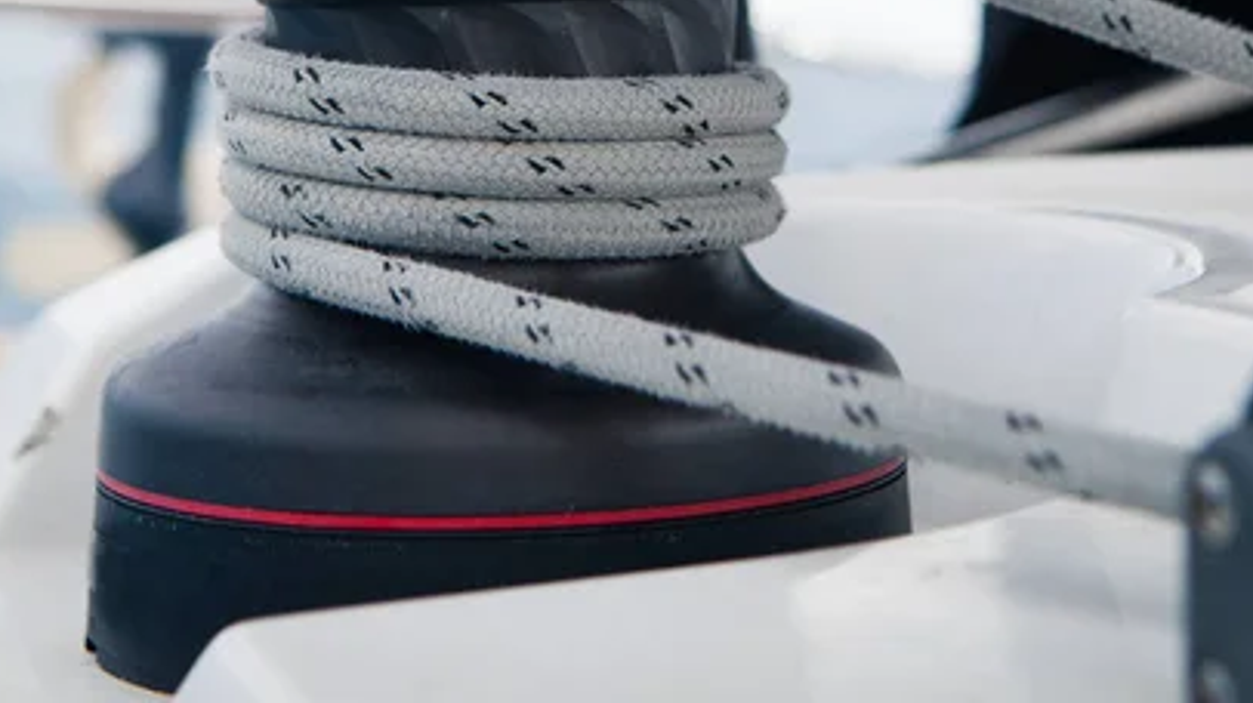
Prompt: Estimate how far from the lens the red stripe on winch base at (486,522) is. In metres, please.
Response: 0.60 metres

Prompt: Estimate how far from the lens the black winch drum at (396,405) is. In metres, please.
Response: 0.60 metres

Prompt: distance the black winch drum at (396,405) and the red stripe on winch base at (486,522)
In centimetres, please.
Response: 3 centimetres

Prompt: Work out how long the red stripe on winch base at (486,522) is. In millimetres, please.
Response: 153 millimetres

